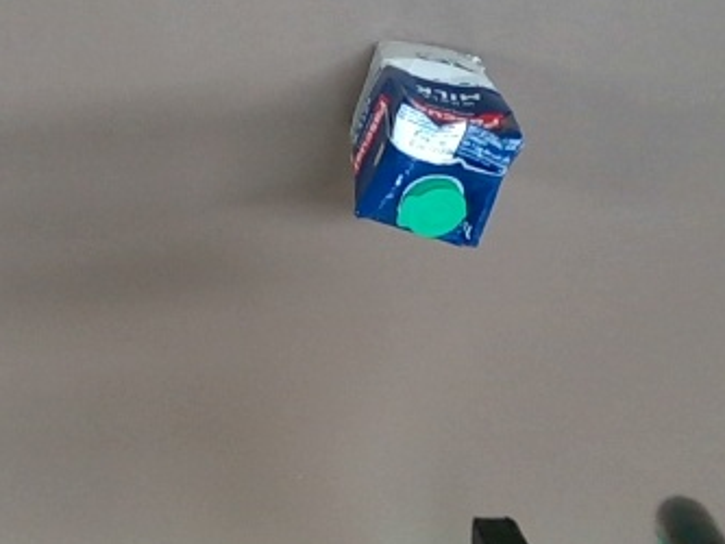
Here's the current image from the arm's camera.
(1) which is deeper point (630,512) or the milk at (438,149)
Format: JSON
Solution: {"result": "point (630,512)"}
(2) Estimate depth: point (723,384). Measure in mm. Format: JSON
Solution: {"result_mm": 696}
(3) If I'm looking through this camera, how far away is point (53,266)? Measure in mm. Format: JSON
Solution: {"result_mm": 626}
(4) Find the distance between point (227,175) and the camera. Measure in mm. Format: JSON
Solution: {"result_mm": 611}
(5) Let me know the depth of point (432,181). Measure in mm. Format: JSON
Solution: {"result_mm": 418}
